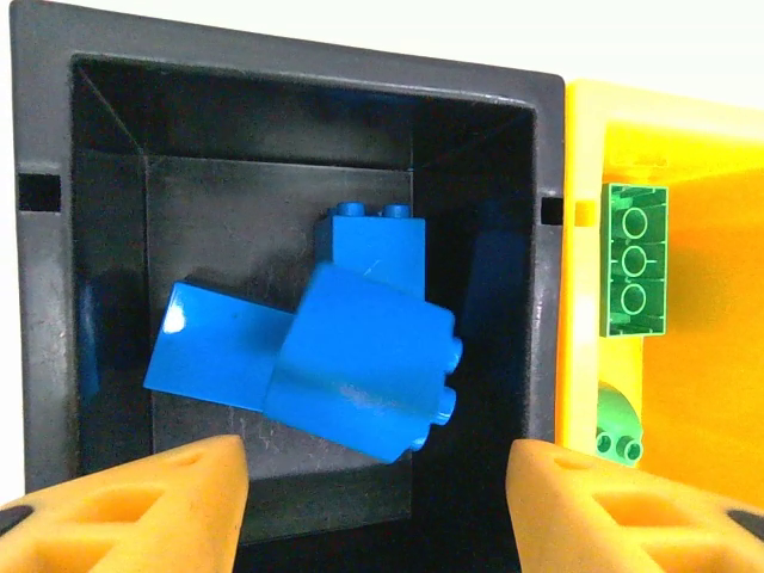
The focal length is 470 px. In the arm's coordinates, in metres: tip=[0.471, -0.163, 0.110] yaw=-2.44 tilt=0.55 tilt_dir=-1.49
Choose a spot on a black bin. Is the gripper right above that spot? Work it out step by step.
Black bin: at (299, 66)
Going straight down, the gripper lands at: (353, 435)
Offset right in the picture ≈ -0.014 m
Offset up in the picture ≈ 0.081 m
Picture right, in the arm's axes = (cos(yaw), sin(yaw)) = (cos(-2.44), sin(-2.44)) = (-0.764, -0.645)
Picture up, in the arm's axes = (-sin(yaw), cos(yaw)) = (0.645, -0.764)
Move = offset right * picture right + offset up * picture up = -0.014 * (-0.764, -0.645) + 0.081 * (0.645, -0.764) = (0.063, -0.053) m
New position = tip + move = (0.471, -0.163) + (0.063, -0.053) = (0.534, -0.216) m
Distance to move = sqrt(0.063^2 + (-0.053)^2) = 0.082 m
Lined up (within 0.02 m)? 0.082 >= 0.02, so no
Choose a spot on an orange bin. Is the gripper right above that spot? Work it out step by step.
Orange bin: at (716, 119)
Going straight down, the gripper lands at: (353, 435)
Offset right in the picture ≈ 0.106 m
Offset up in the picture ≈ 0.083 m
Picture right, in the arm's axes = (cos(yaw), sin(yaw)) = (cos(-2.44), sin(-2.44)) = (-0.764, -0.645)
Picture up, in the arm's axes = (-sin(yaw), cos(yaw)) = (0.645, -0.764)
Move = offset right * picture right + offset up * picture up = 0.106 * (-0.764, -0.645) + 0.083 * (0.645, -0.764) = (-0.027, -0.132) m
New position = tip + move = (0.471, -0.163) + (-0.027, -0.132) = (0.444, -0.295) m
Distance to move = sqrt((-0.027)^2 + (-0.132)^2) = 0.135 m
Lined up (within 0.02 m)? 0.135 >= 0.02, so no
